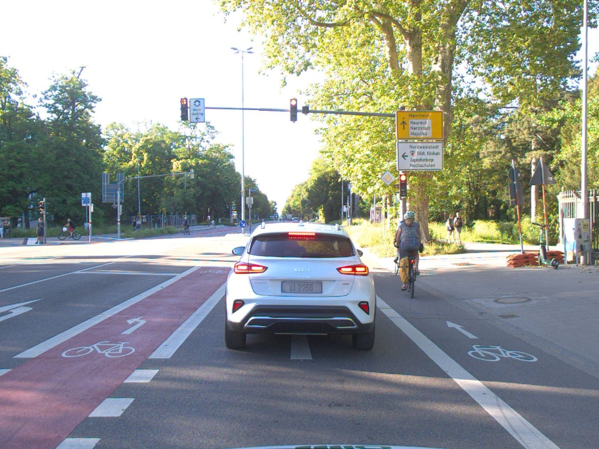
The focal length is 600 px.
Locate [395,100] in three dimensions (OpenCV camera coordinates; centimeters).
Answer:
(380, -466, 2372)

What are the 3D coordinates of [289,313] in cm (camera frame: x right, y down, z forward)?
(-11, 93, 664)

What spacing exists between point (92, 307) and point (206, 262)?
421 inches

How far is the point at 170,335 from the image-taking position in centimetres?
807

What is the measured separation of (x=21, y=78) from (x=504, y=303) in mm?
20700

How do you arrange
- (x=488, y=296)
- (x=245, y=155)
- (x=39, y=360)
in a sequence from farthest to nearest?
(x=245, y=155) > (x=488, y=296) > (x=39, y=360)

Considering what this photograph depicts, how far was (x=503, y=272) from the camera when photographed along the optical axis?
16.4 m

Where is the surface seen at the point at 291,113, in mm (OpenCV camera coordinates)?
(-302, -3981, 22828)

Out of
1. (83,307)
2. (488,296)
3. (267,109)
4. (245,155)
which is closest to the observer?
(83,307)

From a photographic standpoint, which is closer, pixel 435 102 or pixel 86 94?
pixel 435 102

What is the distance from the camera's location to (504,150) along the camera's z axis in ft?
248

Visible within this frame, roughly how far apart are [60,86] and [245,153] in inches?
988

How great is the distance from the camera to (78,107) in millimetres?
68028

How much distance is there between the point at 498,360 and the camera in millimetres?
6891

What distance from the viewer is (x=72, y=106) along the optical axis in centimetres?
6250

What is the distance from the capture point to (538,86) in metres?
23.7

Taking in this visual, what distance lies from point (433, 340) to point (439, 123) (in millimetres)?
16294

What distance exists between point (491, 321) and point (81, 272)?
39.4ft

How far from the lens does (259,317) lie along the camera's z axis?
6.67 m

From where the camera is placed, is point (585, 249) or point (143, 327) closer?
point (143, 327)

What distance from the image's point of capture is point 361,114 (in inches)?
910

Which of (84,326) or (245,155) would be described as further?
(245,155)

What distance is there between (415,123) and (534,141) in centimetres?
5718
